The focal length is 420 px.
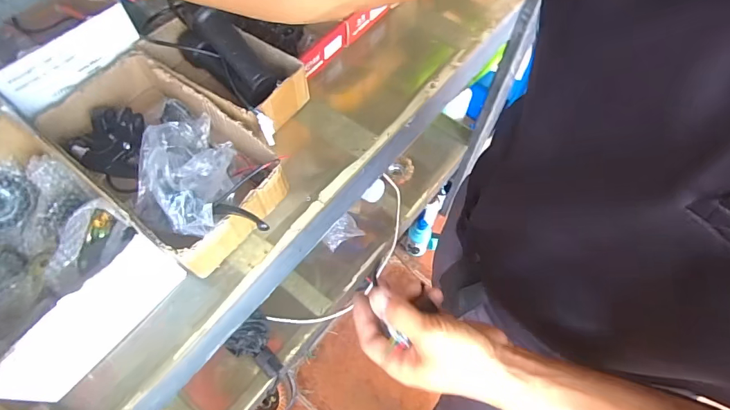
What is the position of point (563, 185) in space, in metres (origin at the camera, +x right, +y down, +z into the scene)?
(0.127, -0.013, 0.266)

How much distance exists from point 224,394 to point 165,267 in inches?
26.22

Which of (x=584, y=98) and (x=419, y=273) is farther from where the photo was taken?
(x=419, y=273)

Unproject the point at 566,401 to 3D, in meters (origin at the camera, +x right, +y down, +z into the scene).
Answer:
(0.144, 0.140, 0.297)

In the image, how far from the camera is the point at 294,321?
2.780 feet

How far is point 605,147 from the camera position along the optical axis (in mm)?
225

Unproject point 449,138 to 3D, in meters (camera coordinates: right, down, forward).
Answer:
(0.215, -0.169, 1.065)

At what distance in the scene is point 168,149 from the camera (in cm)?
43.0

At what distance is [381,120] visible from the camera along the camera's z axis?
108.2cm

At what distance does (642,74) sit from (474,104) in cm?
141.0

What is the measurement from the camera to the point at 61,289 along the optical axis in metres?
0.36

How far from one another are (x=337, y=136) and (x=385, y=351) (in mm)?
295

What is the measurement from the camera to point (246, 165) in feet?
1.58

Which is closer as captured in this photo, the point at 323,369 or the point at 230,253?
the point at 230,253

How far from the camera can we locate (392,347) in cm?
34.7

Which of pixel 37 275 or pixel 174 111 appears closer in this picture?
pixel 37 275

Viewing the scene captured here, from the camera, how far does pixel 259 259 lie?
0.47m

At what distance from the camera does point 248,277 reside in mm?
465

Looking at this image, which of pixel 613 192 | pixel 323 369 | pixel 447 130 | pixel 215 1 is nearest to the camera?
pixel 613 192

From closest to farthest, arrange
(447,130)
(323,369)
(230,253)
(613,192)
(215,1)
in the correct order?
(613,192), (215,1), (230,253), (447,130), (323,369)

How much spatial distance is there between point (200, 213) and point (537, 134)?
0.28 meters

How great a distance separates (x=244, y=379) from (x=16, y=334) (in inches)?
28.74

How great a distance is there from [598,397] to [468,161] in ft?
2.74
